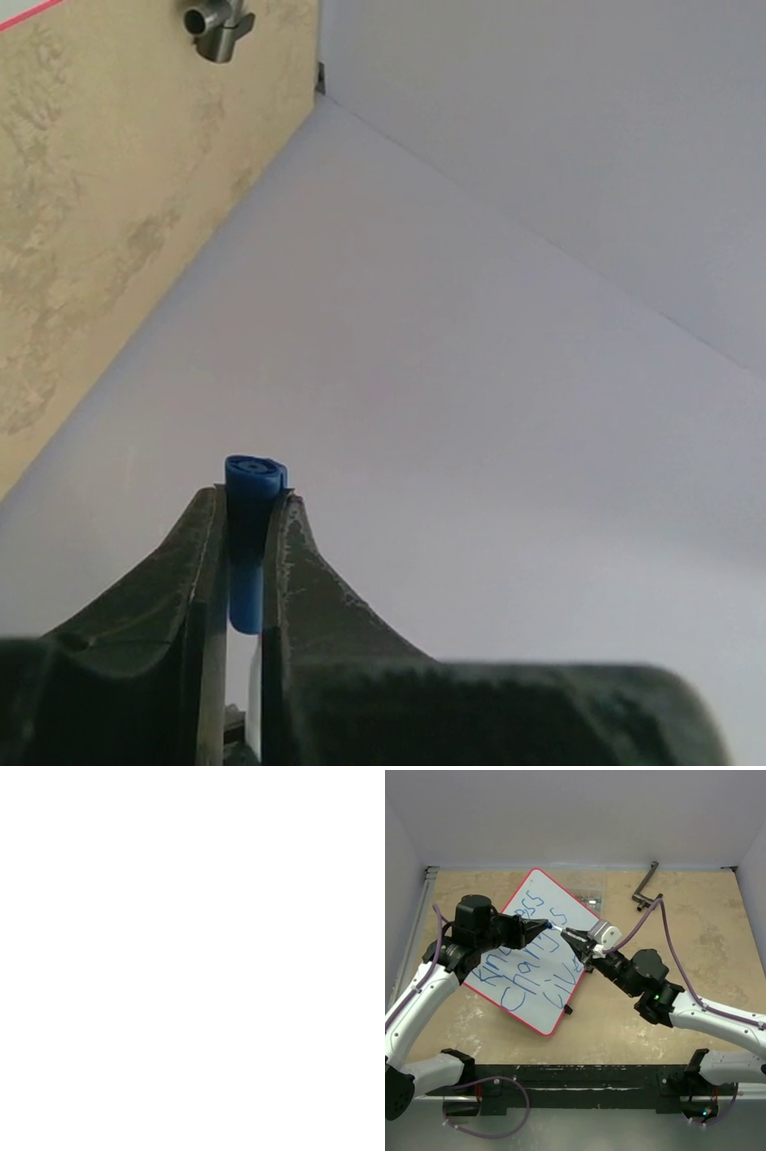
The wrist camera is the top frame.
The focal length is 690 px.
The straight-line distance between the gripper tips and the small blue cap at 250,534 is 0.8 inches.
